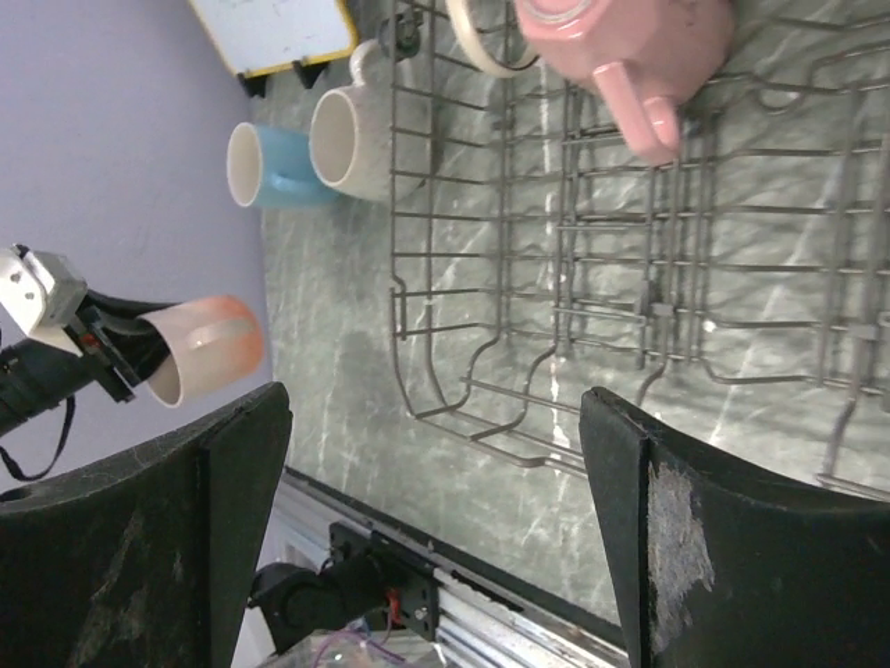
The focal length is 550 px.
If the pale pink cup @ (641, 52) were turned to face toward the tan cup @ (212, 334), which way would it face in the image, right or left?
left
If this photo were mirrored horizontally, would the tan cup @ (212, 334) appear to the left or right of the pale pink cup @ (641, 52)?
right
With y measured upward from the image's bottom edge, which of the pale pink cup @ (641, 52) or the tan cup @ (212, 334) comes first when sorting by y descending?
the pale pink cup
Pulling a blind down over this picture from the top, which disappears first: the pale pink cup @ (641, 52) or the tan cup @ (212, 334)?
the pale pink cup
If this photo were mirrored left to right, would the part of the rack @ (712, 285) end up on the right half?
no
